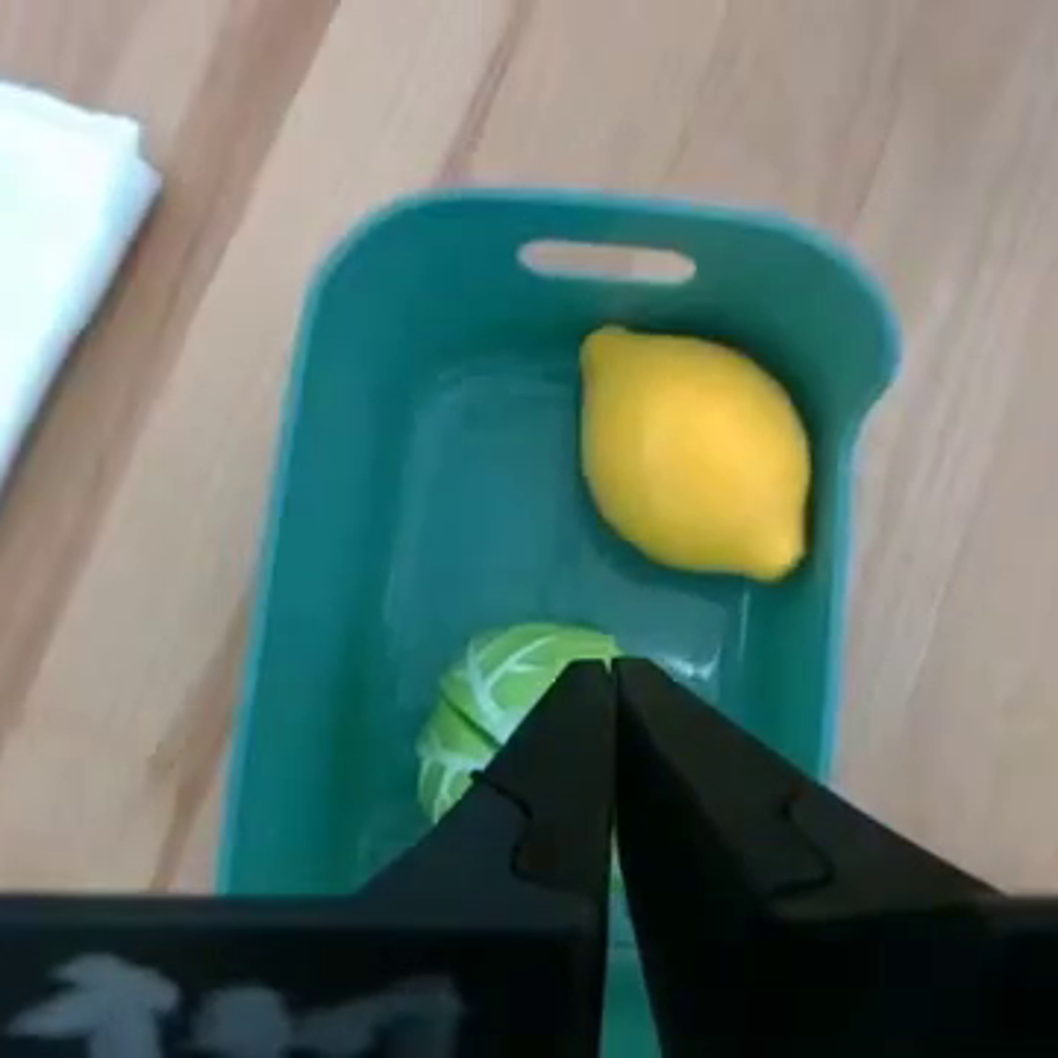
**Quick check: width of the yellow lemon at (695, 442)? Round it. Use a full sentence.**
For the yellow lemon at (695, 442), the width is 4 centimeters.

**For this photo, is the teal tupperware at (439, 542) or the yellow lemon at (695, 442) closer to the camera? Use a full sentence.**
In the comparison between the teal tupperware at (439, 542) and the yellow lemon at (695, 442), the closer to the camera is the yellow lemon.

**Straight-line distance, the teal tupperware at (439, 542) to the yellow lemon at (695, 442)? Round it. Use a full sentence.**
As the crow flies, the teal tupperware at (439, 542) to the yellow lemon at (695, 442) is 7 centimeters.

